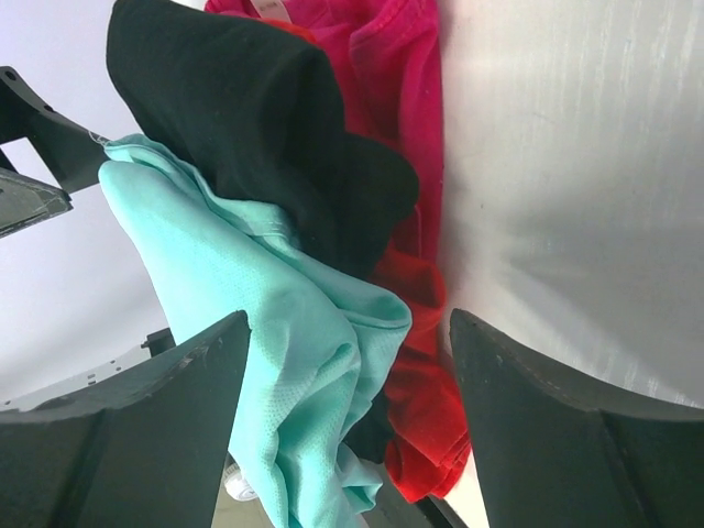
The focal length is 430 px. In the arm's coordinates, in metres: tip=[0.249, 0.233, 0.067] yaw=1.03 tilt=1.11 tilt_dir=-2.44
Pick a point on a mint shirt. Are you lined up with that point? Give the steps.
Mint shirt: pixel (253, 308)
Spot straight below the gripper: (349, 320)
Offset right in the picture: about -0.019 m
Offset up in the picture: about 0.003 m
Picture right, in the arm's axes = (cos(yaw), sin(yaw)) = (cos(1.03), sin(1.03)) = (0.515, 0.857)
Picture up, in the arm's axes = (-sin(yaw), cos(yaw)) = (-0.857, 0.515)
Move = offset right * picture right + offset up * picture up = -0.019 * (0.515, 0.857) + 0.003 * (-0.857, 0.515) = (-0.012, -0.015) m
Goal = tip + move = (0.249, 0.233) + (-0.012, -0.015) = (0.237, 0.218) m
Distance to move = sqrt((-0.012)^2 + (-0.015)^2) = 0.019 m
Lined up (within 0.02 m)? 0.019 < 0.02, so yes
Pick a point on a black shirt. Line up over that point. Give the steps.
Black shirt: pixel (253, 121)
Spot straight below the gripper: (349, 320)
Offset right in the picture: about -0.031 m
Offset up in the picture: about 0.063 m
Picture right, in the arm's axes = (cos(yaw), sin(yaw)) = (cos(1.03), sin(1.03)) = (0.515, 0.857)
Picture up, in the arm's axes = (-sin(yaw), cos(yaw)) = (-0.857, 0.515)
Move = offset right * picture right + offset up * picture up = -0.031 * (0.515, 0.857) + 0.063 * (-0.857, 0.515) = (-0.070, 0.006) m
Goal = tip + move = (0.249, 0.233) + (-0.070, 0.006) = (0.179, 0.239) m
Distance to move = sqrt((-0.070)^2 + 0.006^2) = 0.070 m
Lined up before the move (within 0.02 m)? 0.070 >= 0.02, so no
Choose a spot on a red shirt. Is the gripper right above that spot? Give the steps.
Red shirt: pixel (424, 418)
Spot straight below the gripper: (349, 320)
Offset right in the picture: about 0.003 m
Offset up in the picture: about -0.072 m
Picture right, in the arm's axes = (cos(yaw), sin(yaw)) = (cos(1.03), sin(1.03)) = (0.515, 0.857)
Picture up, in the arm's axes = (-sin(yaw), cos(yaw)) = (-0.857, 0.515)
Move = offset right * picture right + offset up * picture up = 0.003 * (0.515, 0.857) + (-0.072) * (-0.857, 0.515) = (0.063, -0.035) m
Goal = tip + move = (0.249, 0.233) + (0.063, -0.035) = (0.312, 0.198) m
Distance to move = sqrt(0.063^2 + (-0.035)^2) = 0.072 m
Lined up (within 0.02 m)? 0.072 >= 0.02, so no
